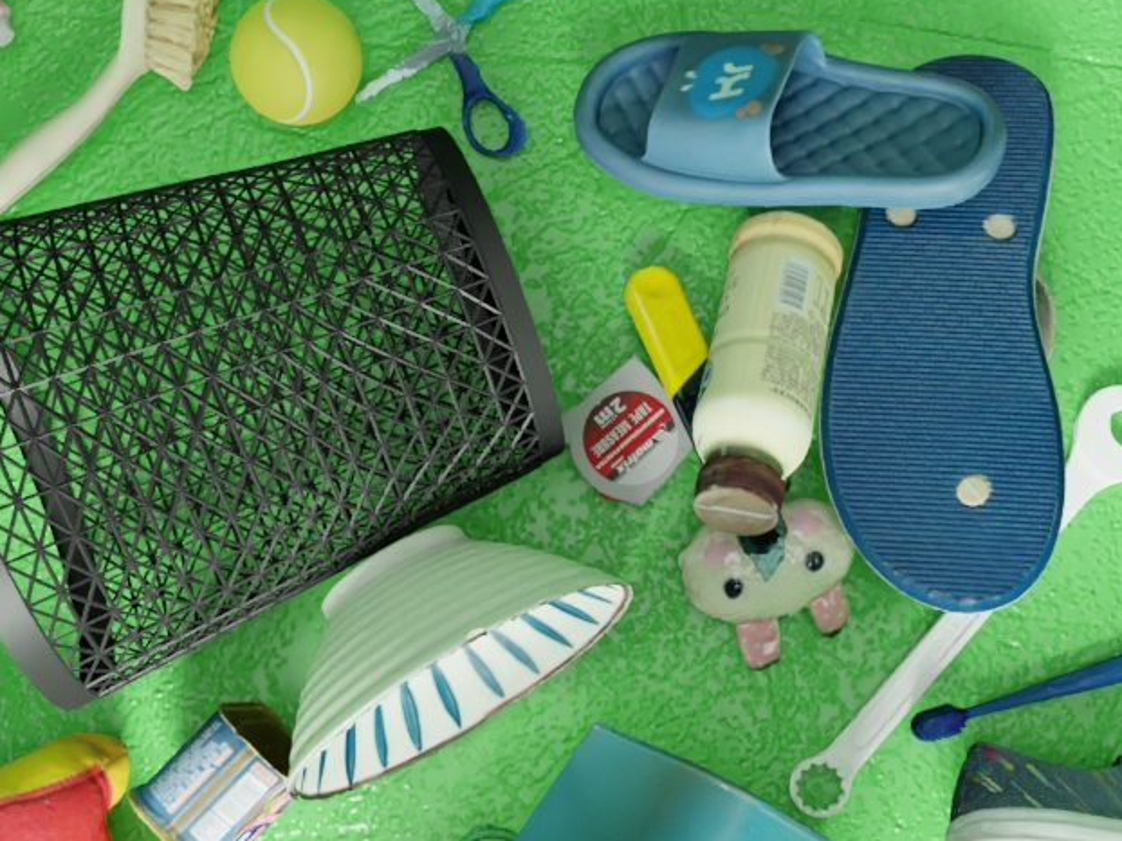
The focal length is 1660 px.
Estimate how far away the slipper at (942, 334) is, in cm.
82.6
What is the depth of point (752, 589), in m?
0.795
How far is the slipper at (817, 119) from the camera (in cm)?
81.4
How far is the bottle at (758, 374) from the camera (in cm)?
78.8
